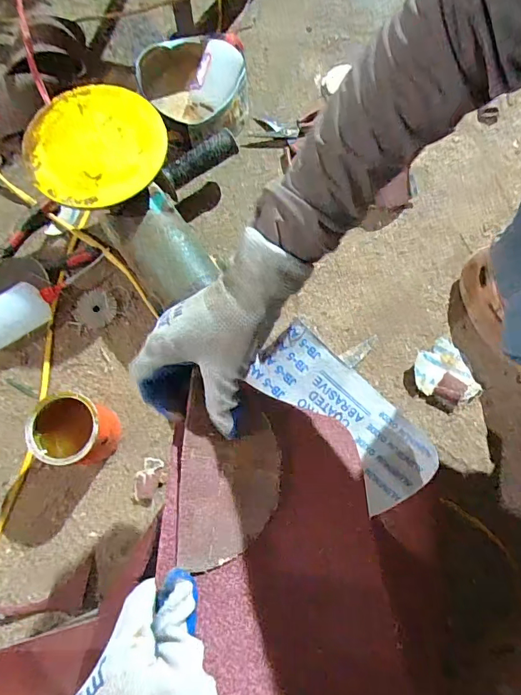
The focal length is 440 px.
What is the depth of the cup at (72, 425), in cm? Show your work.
Edge pixels: (24, 430), (121, 430)
Physical span ≈ 10.7 cm
Apparent span = 121 − 24 = 97 px
Depth = focal length × physical span ÷ apparent span = 440 × 10.7 ÷ 97 = 48.5 cm
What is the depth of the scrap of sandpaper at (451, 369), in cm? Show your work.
Edge pixels: (436, 340), (473, 399)
Physical span ≈ 8.5 cm
Apparent span = √((473 − 436)² + (399 − 340)²) = 70 px
Depth = focal length × physical span ÷ apparent span = 440 × 8.5 ÷ 70 = 53.4 cm
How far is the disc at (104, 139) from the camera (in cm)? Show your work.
Edge pixels: (21, 147), (168, 147)
Physical span ≈ 16.0 cm
Apparent span = 168 − 21 = 147 px
Depth = focal length × physical span ÷ apparent span = 440 × 16.0 ÷ 147 = 47.9 cm
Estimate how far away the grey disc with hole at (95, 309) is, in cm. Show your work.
Edge pixels: (74, 310), (117, 310)
Physical span ≈ 5.5 cm
Apparent span = 117 − 74 = 43 px
Depth = focal length × physical span ÷ apparent span = 440 × 5.5 ÷ 43 = 56.3 cm
